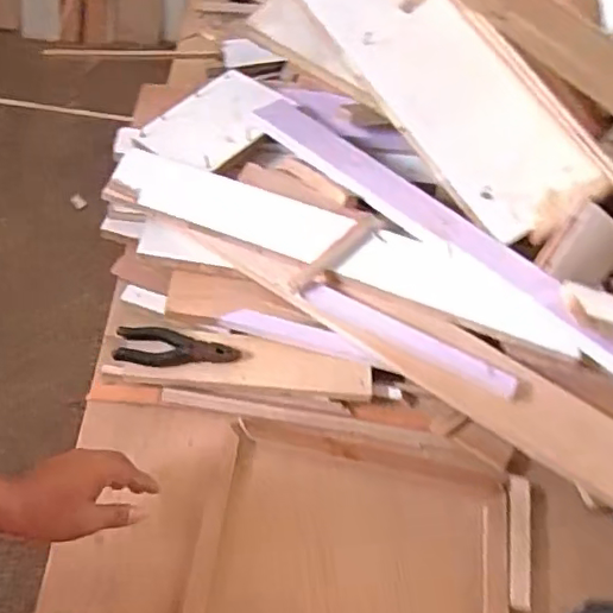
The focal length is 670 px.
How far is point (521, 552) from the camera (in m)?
0.739
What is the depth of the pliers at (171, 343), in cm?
81.6
